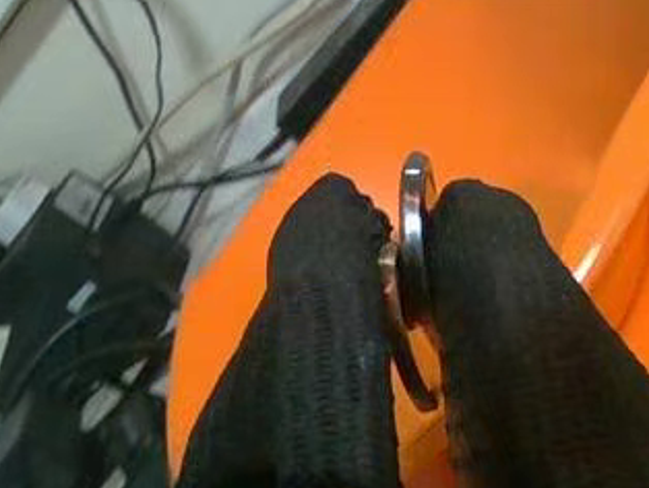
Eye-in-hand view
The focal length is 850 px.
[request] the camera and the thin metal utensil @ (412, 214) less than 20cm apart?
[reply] yes
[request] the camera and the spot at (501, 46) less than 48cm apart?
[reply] yes
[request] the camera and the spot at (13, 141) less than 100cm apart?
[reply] yes
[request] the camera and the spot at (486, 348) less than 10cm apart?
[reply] yes
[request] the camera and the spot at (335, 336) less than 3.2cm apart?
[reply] no
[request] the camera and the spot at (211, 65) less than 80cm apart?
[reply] yes
